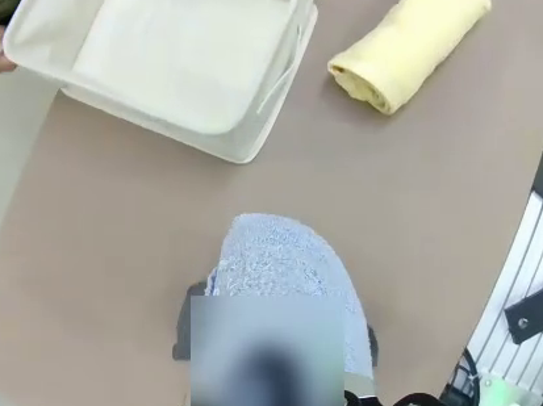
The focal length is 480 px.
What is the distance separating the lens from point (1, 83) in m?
1.512

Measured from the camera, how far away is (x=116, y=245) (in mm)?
552

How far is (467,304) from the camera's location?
0.523 meters

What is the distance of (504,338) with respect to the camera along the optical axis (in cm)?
65.4

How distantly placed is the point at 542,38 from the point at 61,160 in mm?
650

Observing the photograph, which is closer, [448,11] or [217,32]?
[448,11]

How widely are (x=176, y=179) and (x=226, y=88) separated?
0.123m

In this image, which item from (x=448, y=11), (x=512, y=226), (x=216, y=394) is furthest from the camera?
(x=512, y=226)

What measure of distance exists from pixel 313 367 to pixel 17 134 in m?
1.673

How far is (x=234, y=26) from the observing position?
55.4 centimetres

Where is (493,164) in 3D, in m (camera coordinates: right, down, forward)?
(0.268, -0.047, 0.531)

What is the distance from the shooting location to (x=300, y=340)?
0.100 m

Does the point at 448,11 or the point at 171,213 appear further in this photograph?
the point at 171,213

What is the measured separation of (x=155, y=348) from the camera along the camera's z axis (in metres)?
0.542

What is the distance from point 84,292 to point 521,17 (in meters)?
0.667

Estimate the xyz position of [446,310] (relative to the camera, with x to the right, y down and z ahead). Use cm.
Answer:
(20.6, 12.4, 52.4)

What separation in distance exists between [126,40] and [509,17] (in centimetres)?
49.7

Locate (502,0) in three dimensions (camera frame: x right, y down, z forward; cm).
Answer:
(31.1, -26.7, 54.3)

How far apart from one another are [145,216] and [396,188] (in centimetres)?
29.6

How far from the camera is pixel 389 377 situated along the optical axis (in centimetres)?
52.3

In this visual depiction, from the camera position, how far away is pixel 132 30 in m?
0.561

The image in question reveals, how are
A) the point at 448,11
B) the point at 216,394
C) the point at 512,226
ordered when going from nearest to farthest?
the point at 216,394 < the point at 448,11 < the point at 512,226

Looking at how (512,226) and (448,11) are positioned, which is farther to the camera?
(512,226)
